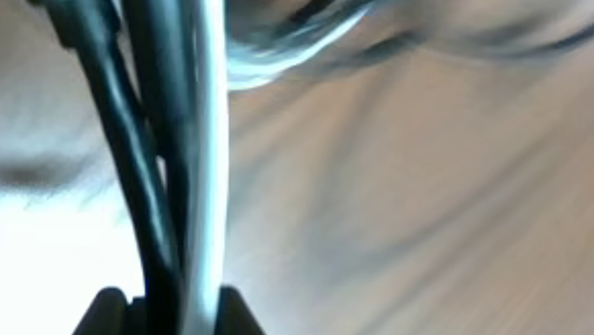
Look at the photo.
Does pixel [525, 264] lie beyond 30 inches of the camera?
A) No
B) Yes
A

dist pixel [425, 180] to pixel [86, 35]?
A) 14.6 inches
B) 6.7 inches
B

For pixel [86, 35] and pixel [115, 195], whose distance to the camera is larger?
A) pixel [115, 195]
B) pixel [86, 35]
A

